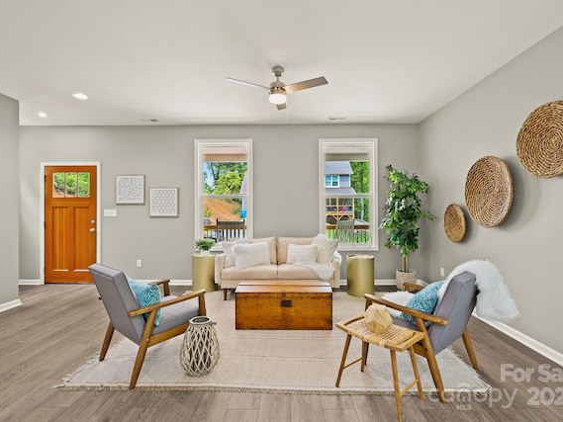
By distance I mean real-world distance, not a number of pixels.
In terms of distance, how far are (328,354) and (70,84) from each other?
419cm

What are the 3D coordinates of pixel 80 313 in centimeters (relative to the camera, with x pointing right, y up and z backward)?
(-252, -129, -401)

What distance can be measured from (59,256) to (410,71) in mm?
6134

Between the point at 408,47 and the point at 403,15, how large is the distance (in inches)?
21.4

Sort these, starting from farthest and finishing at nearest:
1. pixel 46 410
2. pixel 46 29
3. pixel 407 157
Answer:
pixel 407 157 > pixel 46 29 > pixel 46 410

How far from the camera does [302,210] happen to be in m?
5.47

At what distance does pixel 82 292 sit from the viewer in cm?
506

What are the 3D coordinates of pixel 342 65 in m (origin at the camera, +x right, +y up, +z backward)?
(0.64, 1.52, -3.29)

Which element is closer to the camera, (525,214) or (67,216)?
(525,214)

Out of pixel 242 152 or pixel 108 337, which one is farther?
pixel 242 152

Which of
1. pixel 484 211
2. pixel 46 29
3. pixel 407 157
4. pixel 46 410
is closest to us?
pixel 46 410

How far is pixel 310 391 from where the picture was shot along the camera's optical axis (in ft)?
7.32

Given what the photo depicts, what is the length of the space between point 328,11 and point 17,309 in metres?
5.02

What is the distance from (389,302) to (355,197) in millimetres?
3378

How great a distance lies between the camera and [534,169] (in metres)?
2.79

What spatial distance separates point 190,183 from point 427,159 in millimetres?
3997

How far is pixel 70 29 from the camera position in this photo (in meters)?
2.66

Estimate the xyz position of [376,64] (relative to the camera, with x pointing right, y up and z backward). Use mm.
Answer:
(987, 1520, -3269)

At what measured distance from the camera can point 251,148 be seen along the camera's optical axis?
216 inches

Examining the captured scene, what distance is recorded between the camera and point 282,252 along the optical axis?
5024mm

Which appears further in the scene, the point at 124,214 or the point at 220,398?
the point at 124,214

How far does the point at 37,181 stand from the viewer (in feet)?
18.4

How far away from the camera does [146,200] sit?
556 cm
